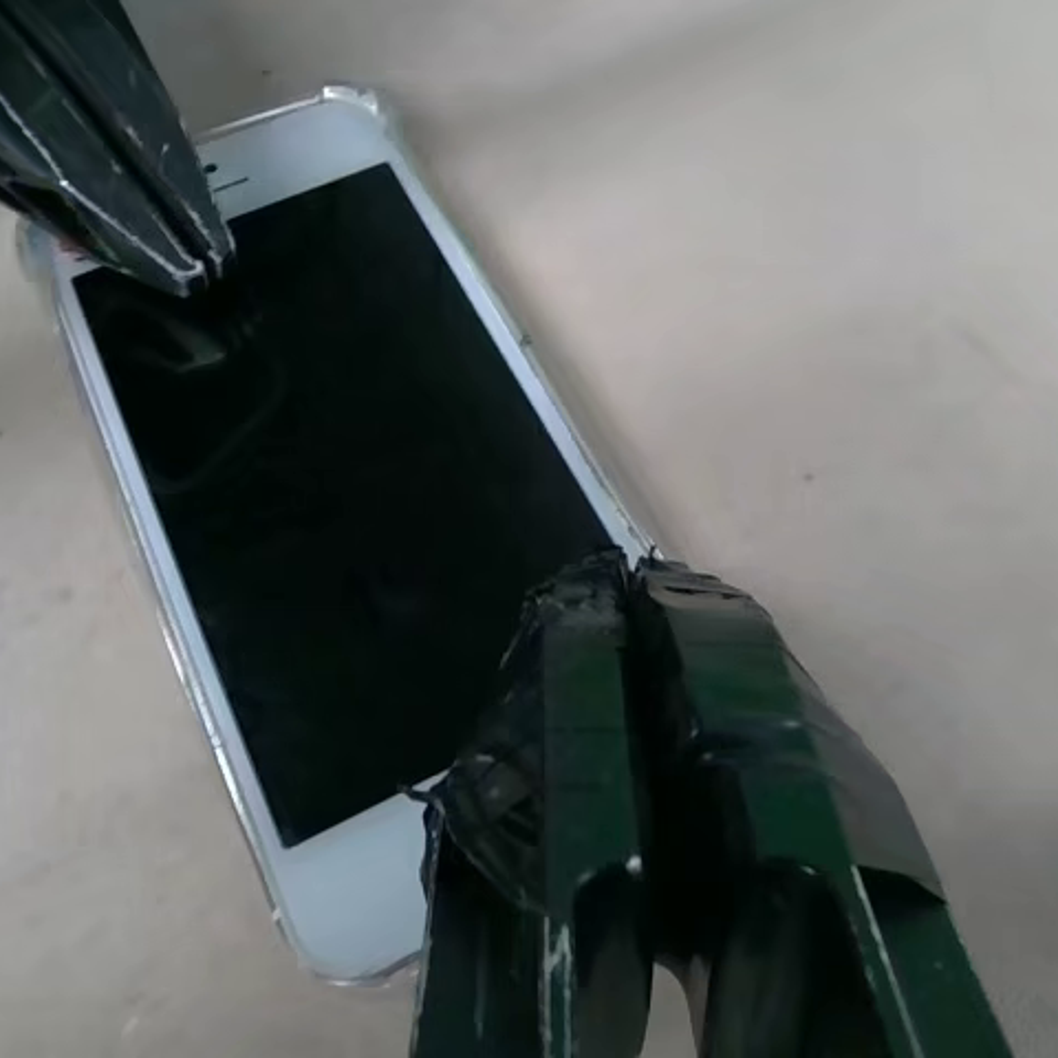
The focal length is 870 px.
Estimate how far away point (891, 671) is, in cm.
10.8
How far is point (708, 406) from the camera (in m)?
0.123
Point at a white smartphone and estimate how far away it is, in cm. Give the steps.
Location: (355, 472)
Endpoints: (162, 608), (578, 443)
Size in pixels = √((578 − 162)² + (608 − 443)²) = 448 px
Physical size ≈ 5.7 cm
Distance from the camera = focal length × physical size ÷ size in pixels = 870 × 5.7 ÷ 448 = 11.1 cm
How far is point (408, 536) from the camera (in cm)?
11.0
